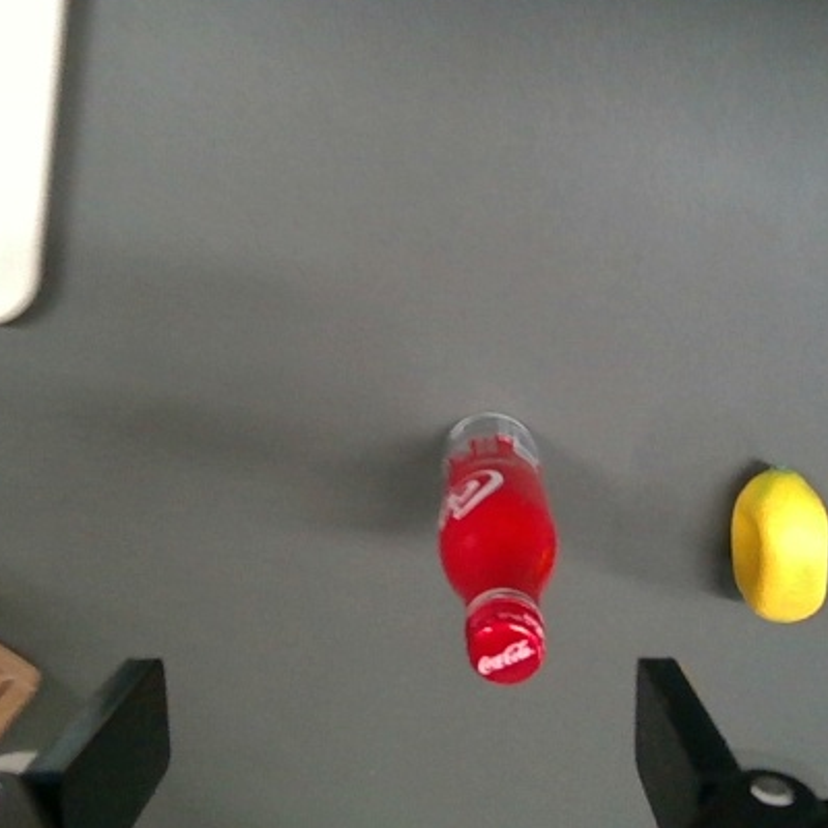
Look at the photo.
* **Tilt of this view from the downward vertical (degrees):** 19
